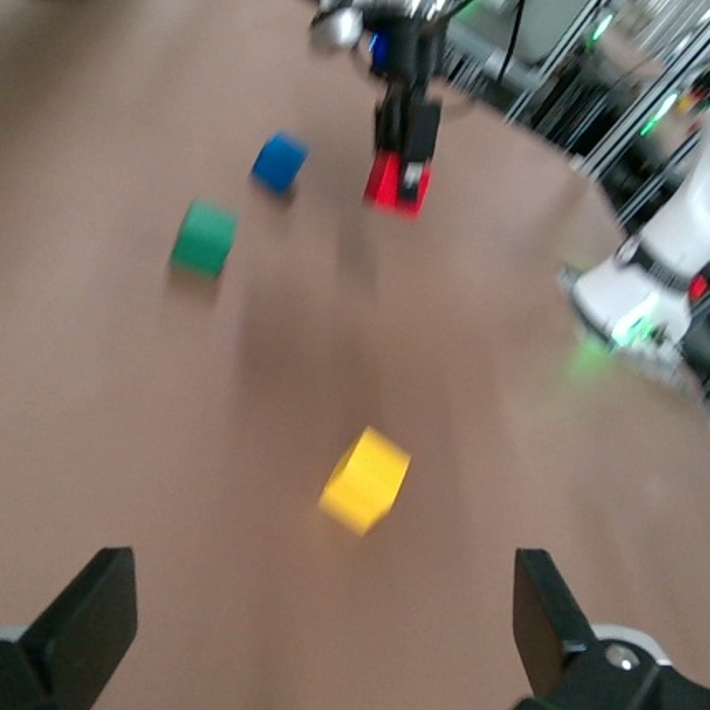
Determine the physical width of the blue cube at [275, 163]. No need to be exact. 5 centimetres
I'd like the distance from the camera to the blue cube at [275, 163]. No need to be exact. 81 centimetres
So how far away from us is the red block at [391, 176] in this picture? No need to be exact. 65 centimetres
